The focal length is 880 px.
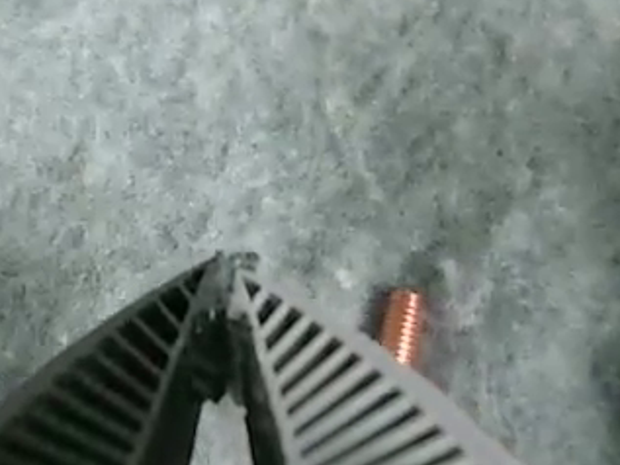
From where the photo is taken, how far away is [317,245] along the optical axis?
0.658 ft

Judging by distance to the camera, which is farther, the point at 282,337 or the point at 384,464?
the point at 282,337

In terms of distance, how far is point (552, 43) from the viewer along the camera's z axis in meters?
0.204

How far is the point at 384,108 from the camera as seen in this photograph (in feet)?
0.669

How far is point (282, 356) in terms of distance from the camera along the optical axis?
11.0 cm

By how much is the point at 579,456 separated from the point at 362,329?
51mm

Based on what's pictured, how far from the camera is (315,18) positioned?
0.684 ft

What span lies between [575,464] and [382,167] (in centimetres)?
7.4

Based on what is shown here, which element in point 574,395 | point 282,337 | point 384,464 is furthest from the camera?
point 574,395

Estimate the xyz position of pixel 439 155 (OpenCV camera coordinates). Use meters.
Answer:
(0.029, -0.018, 0.201)

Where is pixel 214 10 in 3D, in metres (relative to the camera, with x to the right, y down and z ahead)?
(-0.023, -0.054, 0.210)

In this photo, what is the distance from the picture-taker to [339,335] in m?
0.113

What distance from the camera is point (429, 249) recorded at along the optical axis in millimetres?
199

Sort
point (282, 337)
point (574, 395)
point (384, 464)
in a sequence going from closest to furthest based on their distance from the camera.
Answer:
point (384, 464) → point (282, 337) → point (574, 395)

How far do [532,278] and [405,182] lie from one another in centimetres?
3.4

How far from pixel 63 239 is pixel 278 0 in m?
0.077

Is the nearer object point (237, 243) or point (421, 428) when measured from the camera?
point (421, 428)

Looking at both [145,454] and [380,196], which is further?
[380,196]

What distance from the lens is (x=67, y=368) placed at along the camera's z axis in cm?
10.6

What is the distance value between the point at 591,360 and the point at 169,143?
0.105 metres

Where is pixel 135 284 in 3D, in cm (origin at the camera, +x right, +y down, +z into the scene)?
(-4.0, 1.2, 20.2)

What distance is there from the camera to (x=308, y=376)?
107mm

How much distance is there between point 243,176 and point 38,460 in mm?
118
